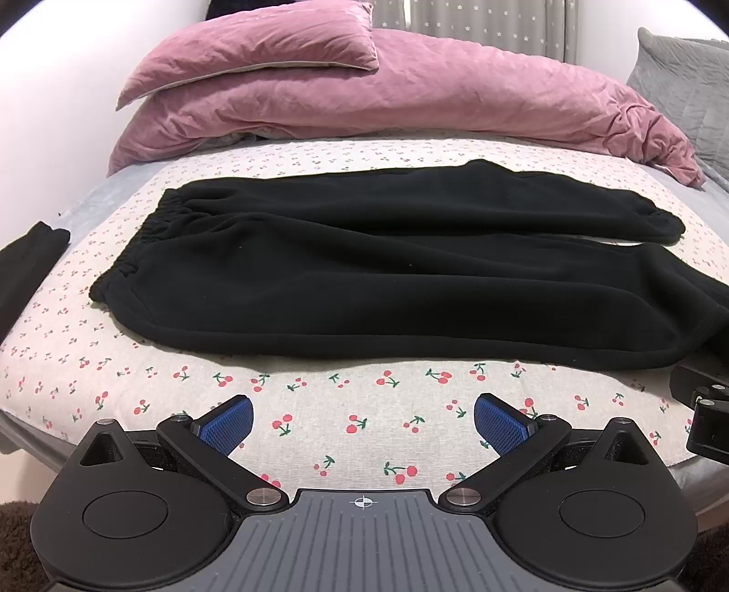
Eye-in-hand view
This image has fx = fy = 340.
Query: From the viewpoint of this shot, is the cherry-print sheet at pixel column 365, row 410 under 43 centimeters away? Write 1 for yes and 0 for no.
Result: 1
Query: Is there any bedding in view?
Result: Yes, bedding is in view.
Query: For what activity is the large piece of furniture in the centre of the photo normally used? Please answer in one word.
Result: Sleeping
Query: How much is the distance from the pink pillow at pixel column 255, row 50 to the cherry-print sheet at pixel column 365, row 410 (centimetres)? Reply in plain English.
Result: Looks like 74.8 centimeters.
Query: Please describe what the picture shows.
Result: The picture shows a black gripper in front of a bed with a cherry-print sheet, on which black fabric is spread out and pink bedding lies at the far end.
